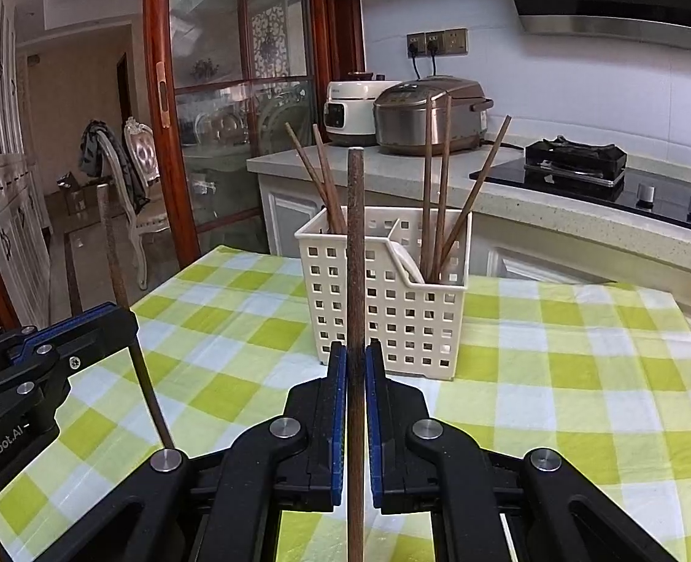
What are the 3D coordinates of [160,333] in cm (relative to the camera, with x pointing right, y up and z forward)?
(-24.5, -7.2, 45.8)

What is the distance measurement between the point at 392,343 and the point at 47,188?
5.539m

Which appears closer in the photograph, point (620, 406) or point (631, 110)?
point (620, 406)

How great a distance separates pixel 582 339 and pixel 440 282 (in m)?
0.194

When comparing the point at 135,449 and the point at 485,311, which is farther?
the point at 485,311

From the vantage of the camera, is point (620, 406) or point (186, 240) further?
point (186, 240)

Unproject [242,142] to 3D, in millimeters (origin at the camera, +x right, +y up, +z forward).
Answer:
(-386, 512, 1310)

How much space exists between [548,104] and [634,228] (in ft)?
2.331

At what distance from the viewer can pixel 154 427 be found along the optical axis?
314 mm

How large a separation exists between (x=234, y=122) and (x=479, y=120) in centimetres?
85.3

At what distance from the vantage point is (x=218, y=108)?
1.194 metres

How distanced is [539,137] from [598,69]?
0.302m

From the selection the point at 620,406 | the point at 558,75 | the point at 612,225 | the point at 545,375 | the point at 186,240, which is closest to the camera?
the point at 620,406

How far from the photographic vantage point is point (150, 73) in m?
0.962

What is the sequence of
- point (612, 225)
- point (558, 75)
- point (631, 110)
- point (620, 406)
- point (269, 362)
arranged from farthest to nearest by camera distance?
point (558, 75)
point (631, 110)
point (612, 225)
point (269, 362)
point (620, 406)

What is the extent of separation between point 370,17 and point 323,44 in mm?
226

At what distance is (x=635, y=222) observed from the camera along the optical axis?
436 millimetres

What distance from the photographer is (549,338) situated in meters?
0.387

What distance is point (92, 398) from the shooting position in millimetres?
345

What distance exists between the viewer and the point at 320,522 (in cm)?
22.9

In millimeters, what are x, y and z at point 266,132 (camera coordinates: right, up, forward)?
(-311, 571, 1372)

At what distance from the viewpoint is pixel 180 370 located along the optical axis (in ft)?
1.282

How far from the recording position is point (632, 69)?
68.6 centimetres
